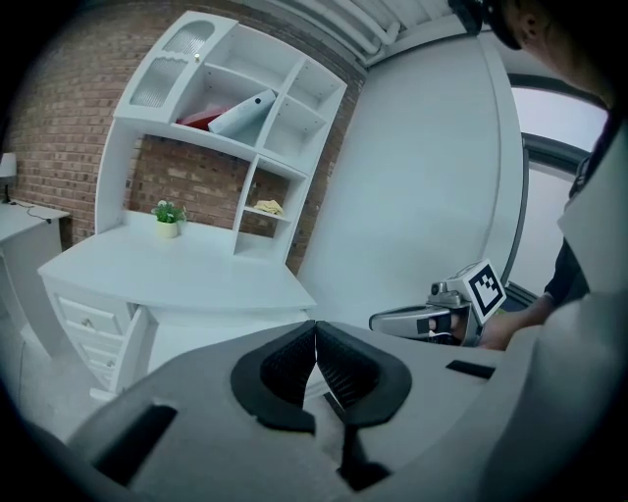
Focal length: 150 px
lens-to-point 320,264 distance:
43 inches.
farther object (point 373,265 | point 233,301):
Point 373,265.
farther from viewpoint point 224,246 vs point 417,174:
Point 224,246.
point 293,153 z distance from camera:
34 inches.
